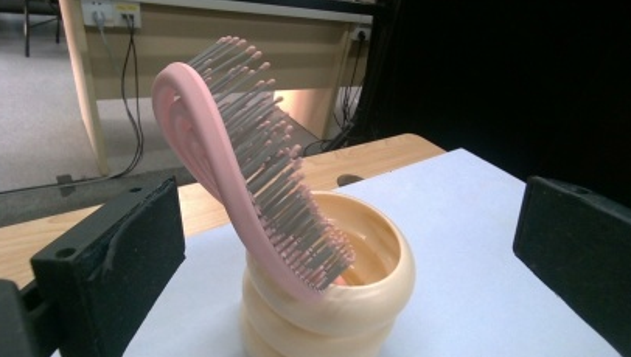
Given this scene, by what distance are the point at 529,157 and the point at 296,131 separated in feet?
4.260

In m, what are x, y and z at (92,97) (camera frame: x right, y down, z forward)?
(-0.841, -0.308, 1.258)

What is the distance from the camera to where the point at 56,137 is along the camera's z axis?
1.617 m

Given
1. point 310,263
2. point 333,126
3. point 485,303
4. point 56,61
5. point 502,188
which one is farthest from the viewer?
point 56,61

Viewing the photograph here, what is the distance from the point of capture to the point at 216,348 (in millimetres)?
231

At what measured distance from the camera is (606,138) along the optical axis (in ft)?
3.113

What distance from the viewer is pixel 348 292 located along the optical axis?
0.562ft

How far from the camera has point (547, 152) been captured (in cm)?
107.0

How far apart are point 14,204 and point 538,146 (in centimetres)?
184.0

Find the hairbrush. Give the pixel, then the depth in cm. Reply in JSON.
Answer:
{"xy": [247, 157], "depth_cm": 9.0}

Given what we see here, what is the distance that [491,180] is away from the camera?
512 mm

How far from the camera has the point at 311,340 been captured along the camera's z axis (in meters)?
0.186

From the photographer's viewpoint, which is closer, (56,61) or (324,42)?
(324,42)

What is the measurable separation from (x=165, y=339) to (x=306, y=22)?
1622 millimetres

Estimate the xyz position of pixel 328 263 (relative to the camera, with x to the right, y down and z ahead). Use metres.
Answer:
(0.005, 0.034, 0.136)

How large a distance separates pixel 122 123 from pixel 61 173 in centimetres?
48.7

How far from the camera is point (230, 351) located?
23.2cm

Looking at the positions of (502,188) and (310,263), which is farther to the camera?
(502,188)
